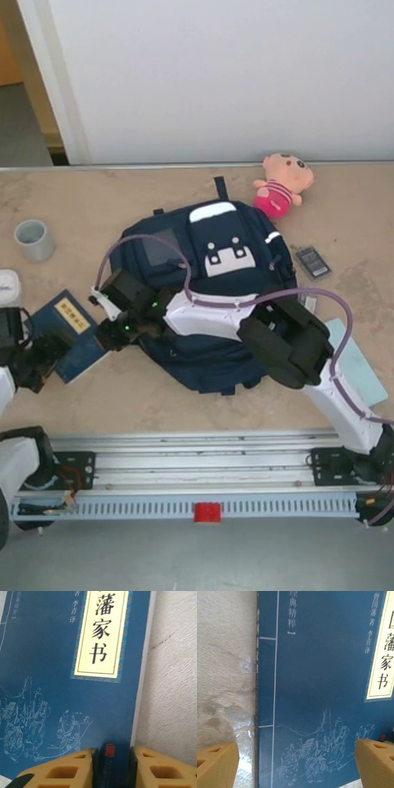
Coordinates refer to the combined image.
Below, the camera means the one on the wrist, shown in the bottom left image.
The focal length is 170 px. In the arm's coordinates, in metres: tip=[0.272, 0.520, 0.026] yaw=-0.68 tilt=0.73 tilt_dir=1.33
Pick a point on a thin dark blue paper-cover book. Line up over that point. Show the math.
Thin dark blue paper-cover book: pixel (58, 677)
Spot straight below the gripper: (116, 758)
Offset right in the picture ≈ -0.035 m
Offset up in the picture ≈ 0.049 m
Picture right, in the arm's axes = (cos(yaw), sin(yaw)) = (cos(-0.68), sin(-0.68)) = (0.778, -0.629)
Picture up, in the arm's axes = (-sin(yaw), cos(yaw)) = (0.629, 0.778)
Move = offset right * picture right + offset up * picture up = -0.035 * (0.778, -0.629) + 0.049 * (0.629, 0.778) = (0.004, 0.060) m
Goal = tip + move = (0.272, 0.520) + (0.004, 0.060) = (0.276, 0.580) m
Length of the move = sqrt(0.004^2 + 0.060^2) = 0.060 m
Already lined up (within 0.02 m)? 0.060 >= 0.02, so no
